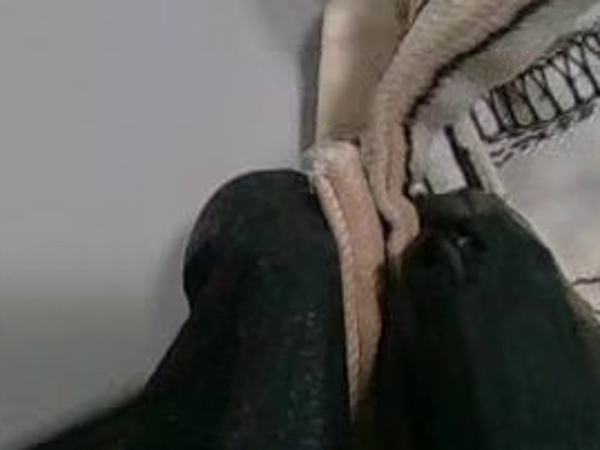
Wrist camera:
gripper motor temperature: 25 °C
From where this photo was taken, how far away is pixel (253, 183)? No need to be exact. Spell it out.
Eight centimetres
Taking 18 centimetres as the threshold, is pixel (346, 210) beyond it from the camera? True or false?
False
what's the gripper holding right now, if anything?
the edge of some beige fabric
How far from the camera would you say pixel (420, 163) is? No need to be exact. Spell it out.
Nine centimetres
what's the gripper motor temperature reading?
25 °C
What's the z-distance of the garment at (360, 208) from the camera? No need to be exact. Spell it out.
Eight centimetres
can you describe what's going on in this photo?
two dark gripper fingers are pinching the edge of a beige and off-white piece of fabric. the fabric has dark stitching along its seams, and there's a plain grey surface on the left. the picture is a bit blurry.
